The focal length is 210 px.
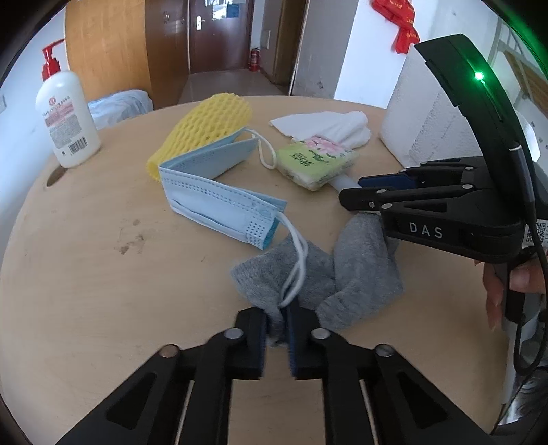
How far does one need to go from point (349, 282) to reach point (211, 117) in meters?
0.176

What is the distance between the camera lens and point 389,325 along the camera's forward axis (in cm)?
12.2

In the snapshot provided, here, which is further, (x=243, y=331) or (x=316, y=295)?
(x=316, y=295)

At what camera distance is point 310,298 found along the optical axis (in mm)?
116

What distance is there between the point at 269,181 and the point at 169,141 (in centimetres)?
9.7

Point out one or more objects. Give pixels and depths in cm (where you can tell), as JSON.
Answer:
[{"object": "round wooden table", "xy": [103, 274], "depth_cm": 11.9}, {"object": "blue face mask", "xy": [219, 202], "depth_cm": 12.5}, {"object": "yellow foam net", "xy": [202, 128]}, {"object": "grey sock", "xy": [343, 277], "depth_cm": 11.9}]

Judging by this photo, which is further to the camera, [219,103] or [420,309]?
[219,103]

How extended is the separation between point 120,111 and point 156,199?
1101 millimetres

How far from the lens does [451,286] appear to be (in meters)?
0.142

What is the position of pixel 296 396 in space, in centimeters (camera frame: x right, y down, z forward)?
(1.2, 9.1, 9.6)

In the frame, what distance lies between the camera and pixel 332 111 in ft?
0.941

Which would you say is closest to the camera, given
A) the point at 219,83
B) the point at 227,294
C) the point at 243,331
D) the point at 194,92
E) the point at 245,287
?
the point at 243,331

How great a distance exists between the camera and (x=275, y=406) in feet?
0.301

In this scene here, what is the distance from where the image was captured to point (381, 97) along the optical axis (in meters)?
1.242

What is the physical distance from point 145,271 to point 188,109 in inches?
10.23

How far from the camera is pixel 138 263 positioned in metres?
0.129

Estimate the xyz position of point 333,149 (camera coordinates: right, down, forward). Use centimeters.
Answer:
(5.6, -8.6, 18.5)

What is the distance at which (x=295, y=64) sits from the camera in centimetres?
153.9
